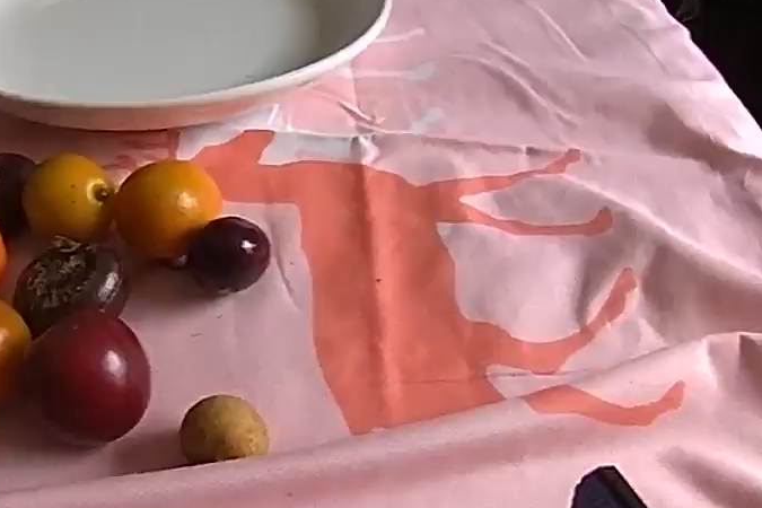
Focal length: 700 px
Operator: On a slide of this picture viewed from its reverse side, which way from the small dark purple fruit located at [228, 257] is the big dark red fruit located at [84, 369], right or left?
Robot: Right.
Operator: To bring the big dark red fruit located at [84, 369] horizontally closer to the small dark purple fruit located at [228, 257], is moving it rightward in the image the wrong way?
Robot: No.
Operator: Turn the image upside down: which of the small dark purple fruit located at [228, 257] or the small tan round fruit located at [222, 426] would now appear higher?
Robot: The small tan round fruit.
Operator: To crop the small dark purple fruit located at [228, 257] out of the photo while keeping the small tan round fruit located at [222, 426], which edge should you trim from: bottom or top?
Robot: Top.
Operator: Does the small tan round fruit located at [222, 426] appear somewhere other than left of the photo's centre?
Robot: No.
